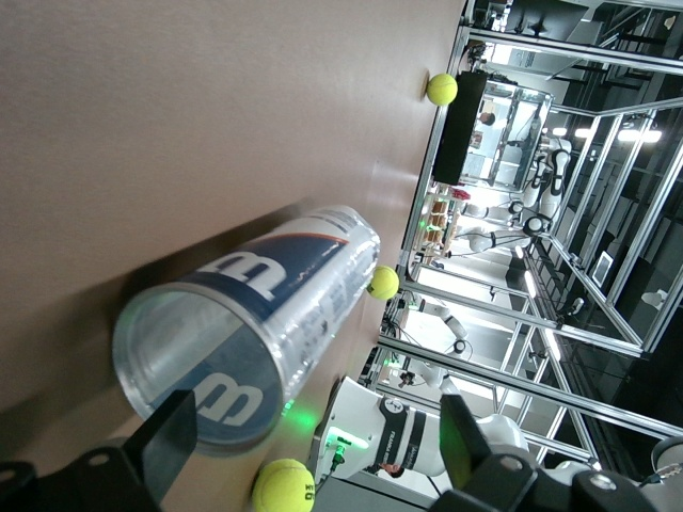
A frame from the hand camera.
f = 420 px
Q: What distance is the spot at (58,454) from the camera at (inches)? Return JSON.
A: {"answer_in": 6.0}
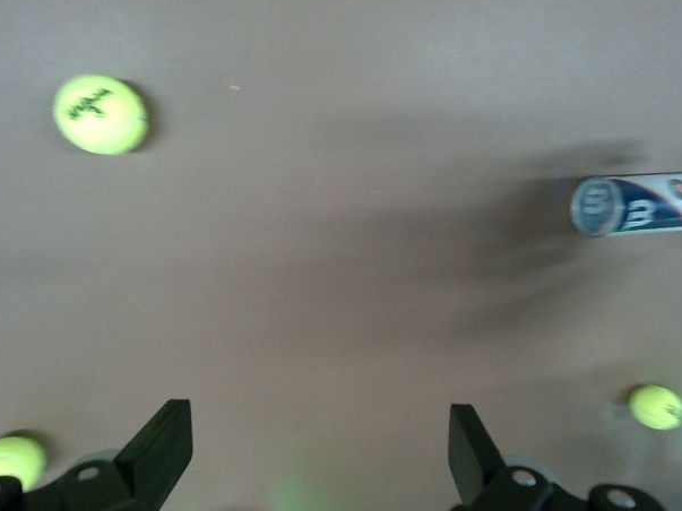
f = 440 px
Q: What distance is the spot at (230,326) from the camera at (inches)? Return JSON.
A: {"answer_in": 21.0}
